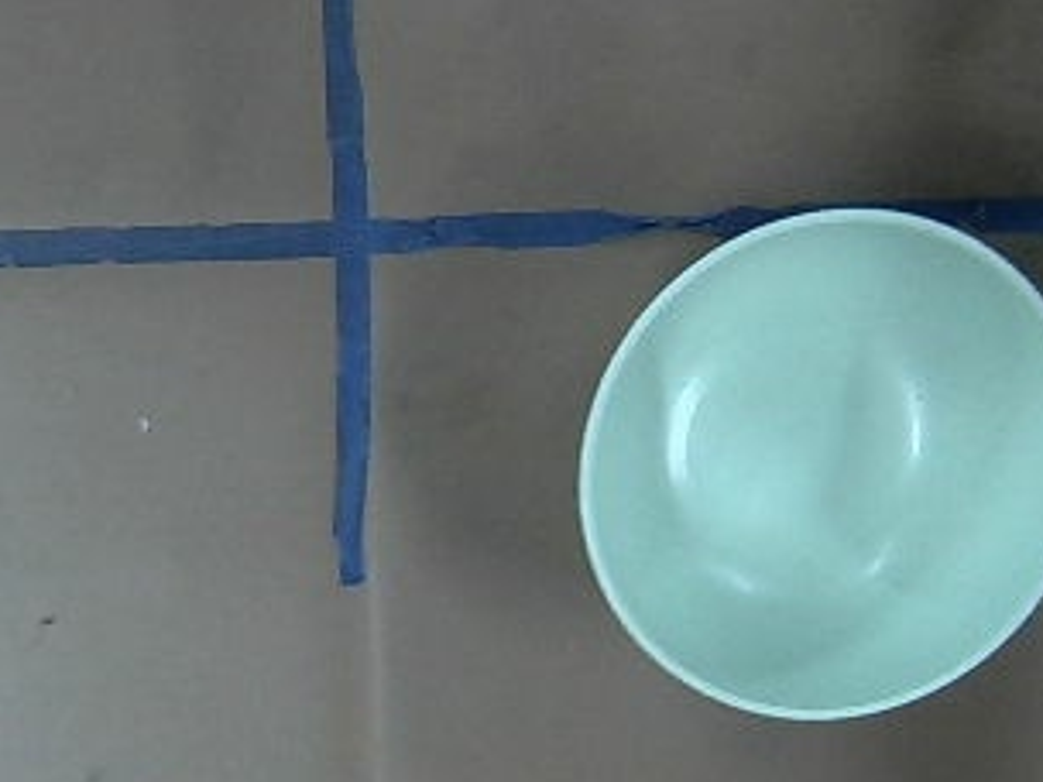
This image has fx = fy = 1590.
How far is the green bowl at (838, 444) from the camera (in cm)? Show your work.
True size ≈ 13.5 cm
Edge pixels: (835, 210), (835, 718)
Size in the image = 718 − 210 = 508 px
Distance = focal length × true size ÷ size in the image = 1590 × 13.5 ÷ 508 = 42.3 cm
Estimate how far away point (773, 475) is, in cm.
46.3
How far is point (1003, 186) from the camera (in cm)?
45.1
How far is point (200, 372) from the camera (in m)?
0.457
